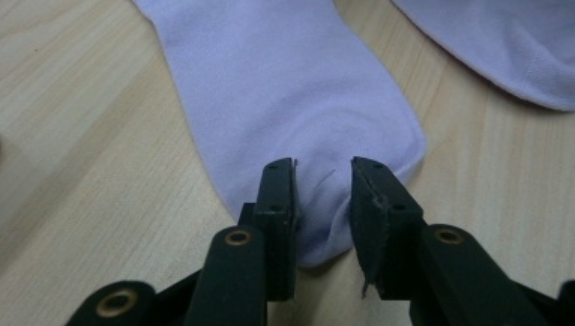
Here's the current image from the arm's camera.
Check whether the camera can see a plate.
no

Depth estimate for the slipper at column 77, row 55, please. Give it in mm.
slipper not found

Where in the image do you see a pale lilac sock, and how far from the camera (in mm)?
column 295, row 95, 120 millimetres

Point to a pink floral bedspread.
pink floral bedspread not visible

